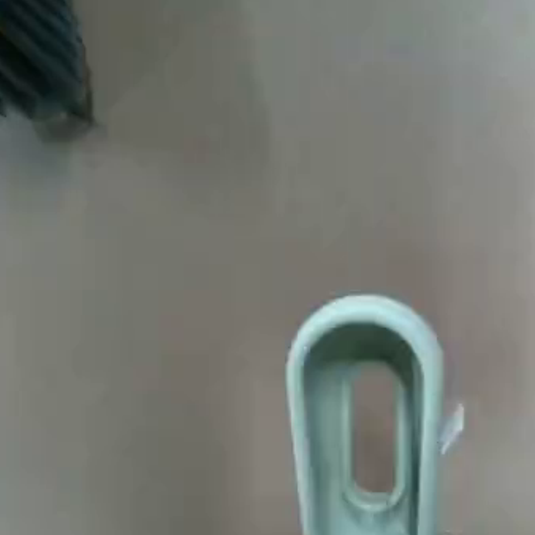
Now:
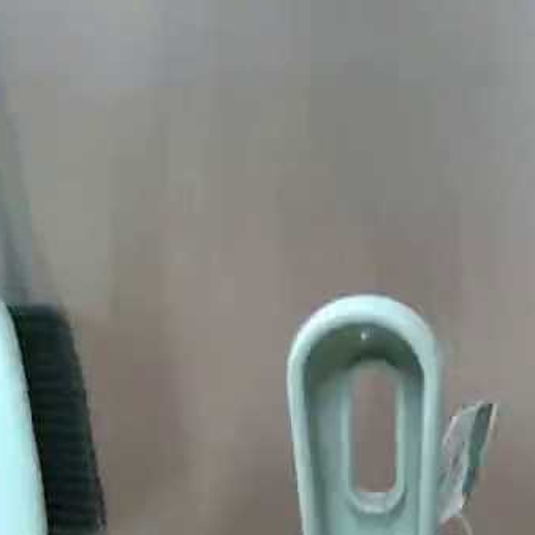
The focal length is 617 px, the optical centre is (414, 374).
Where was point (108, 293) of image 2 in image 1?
out of view
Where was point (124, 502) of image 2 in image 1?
[126, 55]
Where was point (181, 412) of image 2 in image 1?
out of view
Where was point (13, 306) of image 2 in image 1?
out of view
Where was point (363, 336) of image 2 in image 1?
moved
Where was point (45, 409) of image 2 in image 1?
out of view
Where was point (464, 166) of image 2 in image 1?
out of view
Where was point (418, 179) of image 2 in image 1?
out of view
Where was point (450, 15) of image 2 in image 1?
out of view
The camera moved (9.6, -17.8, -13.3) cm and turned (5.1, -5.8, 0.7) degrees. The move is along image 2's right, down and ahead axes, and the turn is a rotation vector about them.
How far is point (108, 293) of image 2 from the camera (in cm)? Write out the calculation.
Same point in image 1: out of view, so can't triangulate
Estimated depth ≈ 38.3 cm
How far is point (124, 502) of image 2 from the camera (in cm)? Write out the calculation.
Same point in image 1: (126, 55)
Lens distortion: small
Without the rotation = (126, 55) rotated by (-5.1, 5.8, -0.7) degrees = (205, 135)
Parallax in y = 135 - 502 = -367 px
Pixels from centre = 135 - 374 = -239 px
Depth = (focal length * move down - pixels from centre * move ahead) / parallax = (617 * (-17.8) - (-239) * (-13.3)) / (-367) = (-10982.6 - 3178.7) / (-367) = -14161.3 / (-367) = 38.6 cm
